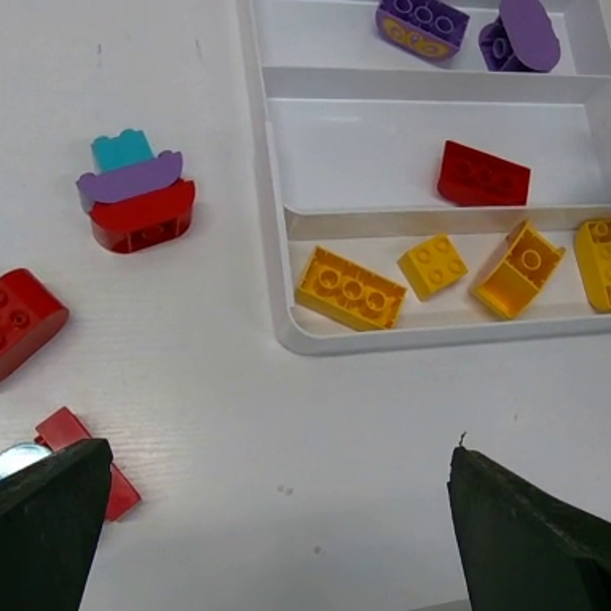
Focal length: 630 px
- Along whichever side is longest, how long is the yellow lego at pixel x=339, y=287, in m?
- 0.063 m
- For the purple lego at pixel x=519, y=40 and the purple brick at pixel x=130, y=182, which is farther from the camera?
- the purple lego
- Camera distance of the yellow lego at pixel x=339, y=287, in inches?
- 15.2 in
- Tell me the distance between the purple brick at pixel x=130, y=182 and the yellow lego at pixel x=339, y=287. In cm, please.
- 13.6 cm
